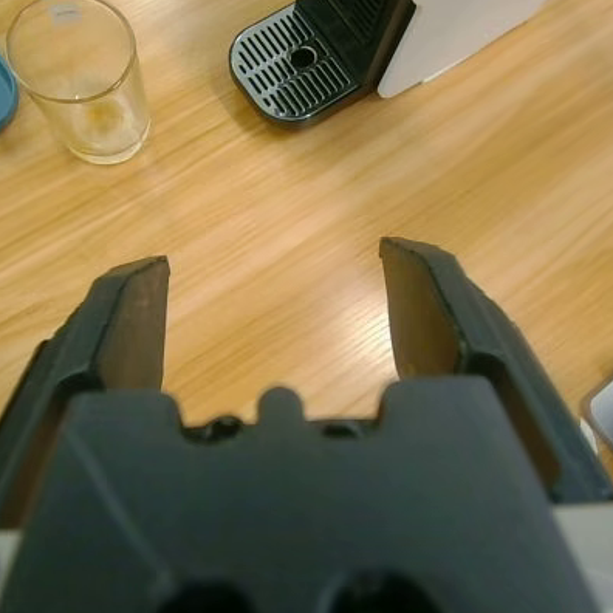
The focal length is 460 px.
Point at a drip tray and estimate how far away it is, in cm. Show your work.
Location: (284, 67)
Opposite edges: (252, 25), (323, 113)
Apparent size = √((323 − 252)² + (113 − 25)²) = 113 px
Real size ≈ 8.5 cm
Depth = focal length × real size / apparent size = 460 × 8.5 / 113 = 34.6 cm
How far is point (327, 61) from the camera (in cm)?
34.0
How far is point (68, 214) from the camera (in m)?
0.325
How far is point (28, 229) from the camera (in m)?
0.321
